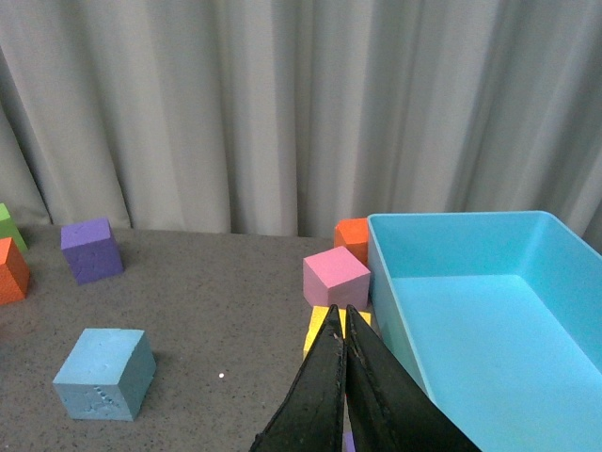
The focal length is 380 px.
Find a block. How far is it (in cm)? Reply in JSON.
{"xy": [103, 380], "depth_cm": 31.4}
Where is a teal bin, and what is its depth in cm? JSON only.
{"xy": [487, 298], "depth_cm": 48.1}
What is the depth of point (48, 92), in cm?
49.5
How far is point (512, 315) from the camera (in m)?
0.456
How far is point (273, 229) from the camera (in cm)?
61.0
